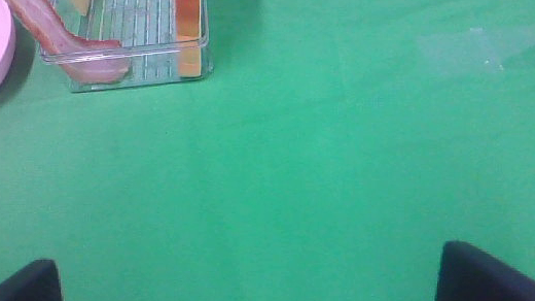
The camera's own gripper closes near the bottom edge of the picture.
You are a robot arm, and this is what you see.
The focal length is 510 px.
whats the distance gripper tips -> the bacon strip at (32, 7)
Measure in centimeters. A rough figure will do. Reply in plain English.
Around 34 cm, I'd say.

